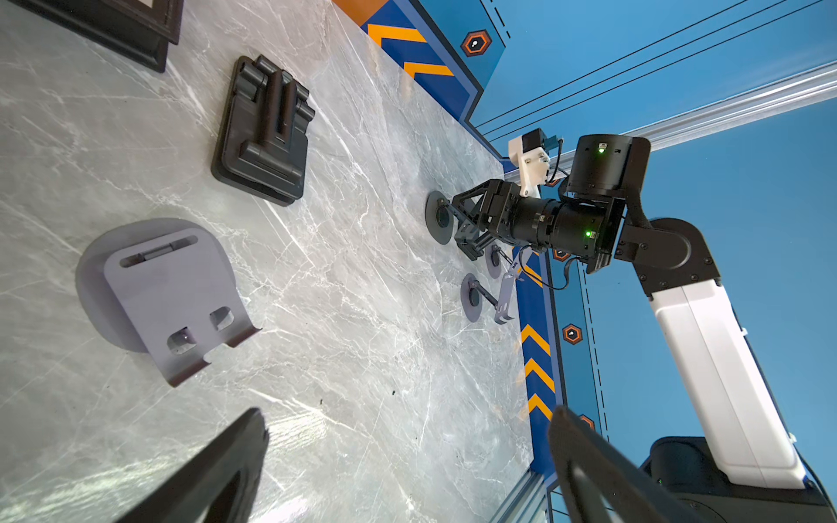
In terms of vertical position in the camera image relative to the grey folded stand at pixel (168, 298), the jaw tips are further down.
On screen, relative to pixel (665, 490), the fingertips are higher.
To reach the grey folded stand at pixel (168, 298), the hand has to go left.
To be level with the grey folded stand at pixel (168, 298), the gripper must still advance 0.09 m.
